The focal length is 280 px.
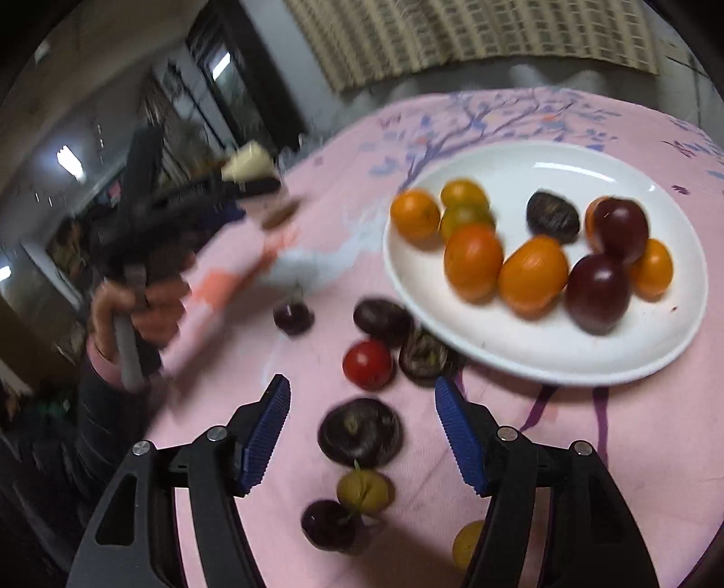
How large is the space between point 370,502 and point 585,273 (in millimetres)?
153

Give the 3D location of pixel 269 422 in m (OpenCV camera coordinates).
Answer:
(-0.033, 0.040, 0.087)

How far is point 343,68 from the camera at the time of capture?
37.02 inches

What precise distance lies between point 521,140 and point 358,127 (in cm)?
42.4

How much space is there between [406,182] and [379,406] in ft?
0.907

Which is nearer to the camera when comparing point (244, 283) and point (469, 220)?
point (469, 220)

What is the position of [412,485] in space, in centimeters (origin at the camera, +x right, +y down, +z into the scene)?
(2.5, 9.0, 11.9)

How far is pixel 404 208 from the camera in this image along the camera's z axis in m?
0.187

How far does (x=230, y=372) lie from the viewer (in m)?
0.229

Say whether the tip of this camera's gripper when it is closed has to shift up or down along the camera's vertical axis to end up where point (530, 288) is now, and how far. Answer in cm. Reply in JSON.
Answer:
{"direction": "up", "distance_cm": 4.7}

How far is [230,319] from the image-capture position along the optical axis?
28.3 cm

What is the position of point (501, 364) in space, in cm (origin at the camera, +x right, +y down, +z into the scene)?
(5.9, 2.4, 10.8)

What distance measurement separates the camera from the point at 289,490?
0.138 metres

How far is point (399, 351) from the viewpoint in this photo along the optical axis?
0.169 m

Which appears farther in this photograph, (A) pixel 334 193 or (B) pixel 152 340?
(A) pixel 334 193

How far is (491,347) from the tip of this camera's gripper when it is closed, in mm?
69

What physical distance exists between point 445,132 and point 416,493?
18.96 inches

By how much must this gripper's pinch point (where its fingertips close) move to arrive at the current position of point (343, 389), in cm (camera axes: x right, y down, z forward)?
(-1.4, 1.6, 4.5)

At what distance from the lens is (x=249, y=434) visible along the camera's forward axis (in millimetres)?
73

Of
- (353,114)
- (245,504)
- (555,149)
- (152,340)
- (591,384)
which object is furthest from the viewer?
(353,114)

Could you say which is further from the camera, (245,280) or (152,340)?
(245,280)

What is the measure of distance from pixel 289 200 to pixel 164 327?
275 millimetres

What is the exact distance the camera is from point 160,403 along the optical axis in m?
0.243

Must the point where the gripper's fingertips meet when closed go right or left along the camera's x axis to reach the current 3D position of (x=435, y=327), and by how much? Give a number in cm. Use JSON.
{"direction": "right", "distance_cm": 3.4}

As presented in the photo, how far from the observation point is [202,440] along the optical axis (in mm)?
66

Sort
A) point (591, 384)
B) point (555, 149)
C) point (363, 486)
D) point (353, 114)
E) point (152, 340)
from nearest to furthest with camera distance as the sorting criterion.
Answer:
point (591, 384) → point (363, 486) → point (152, 340) → point (555, 149) → point (353, 114)

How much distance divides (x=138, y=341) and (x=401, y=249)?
0.223 metres
